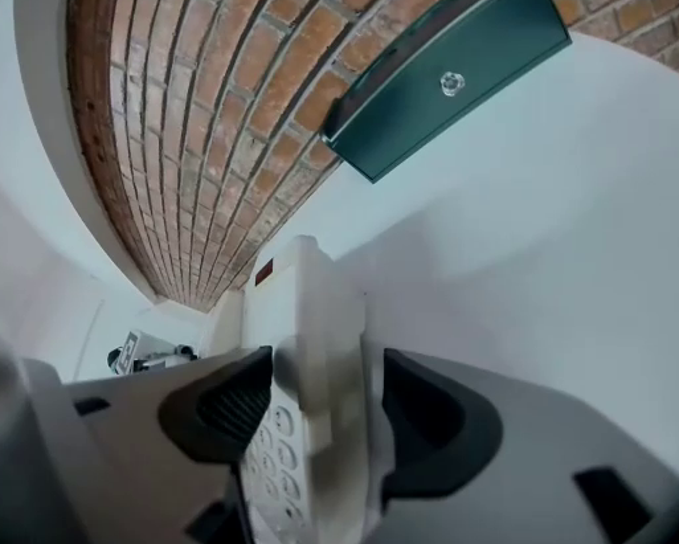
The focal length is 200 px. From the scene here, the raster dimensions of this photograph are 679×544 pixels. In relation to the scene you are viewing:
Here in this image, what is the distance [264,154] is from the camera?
1.110 ft

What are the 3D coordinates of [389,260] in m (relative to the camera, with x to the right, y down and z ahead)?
(0.040, -0.009, 0.158)

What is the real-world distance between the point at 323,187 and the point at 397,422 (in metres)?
0.380

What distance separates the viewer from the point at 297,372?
3.42 inches

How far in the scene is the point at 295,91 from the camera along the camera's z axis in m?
0.233

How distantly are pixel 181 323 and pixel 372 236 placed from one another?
2831 millimetres

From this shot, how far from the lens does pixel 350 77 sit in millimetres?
211

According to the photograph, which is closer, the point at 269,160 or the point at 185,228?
the point at 269,160

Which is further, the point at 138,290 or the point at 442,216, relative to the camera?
the point at 138,290

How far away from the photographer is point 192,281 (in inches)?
45.58

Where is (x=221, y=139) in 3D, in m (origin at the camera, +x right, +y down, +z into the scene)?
(-0.232, -0.261, 0.308)

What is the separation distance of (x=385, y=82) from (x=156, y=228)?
95.0 cm

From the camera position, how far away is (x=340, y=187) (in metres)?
0.299

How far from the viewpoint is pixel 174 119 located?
0.259 metres

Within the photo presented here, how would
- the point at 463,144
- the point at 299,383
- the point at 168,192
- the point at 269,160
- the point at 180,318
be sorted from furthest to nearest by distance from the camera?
the point at 180,318 > the point at 168,192 > the point at 269,160 > the point at 463,144 > the point at 299,383

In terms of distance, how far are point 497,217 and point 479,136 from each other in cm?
7.6

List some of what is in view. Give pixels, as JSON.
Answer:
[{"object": "box", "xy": [446, 66]}]

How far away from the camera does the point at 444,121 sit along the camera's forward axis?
141 millimetres
